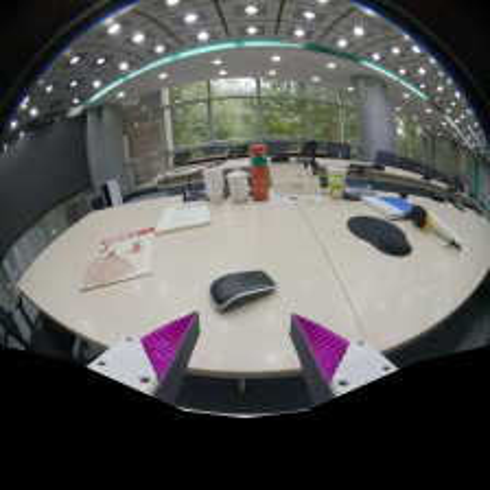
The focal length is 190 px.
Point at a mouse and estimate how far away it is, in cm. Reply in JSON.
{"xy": [228, 292], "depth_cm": 28.8}
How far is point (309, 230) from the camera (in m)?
0.499
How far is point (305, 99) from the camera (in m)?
4.178
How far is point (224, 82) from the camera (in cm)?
383.7
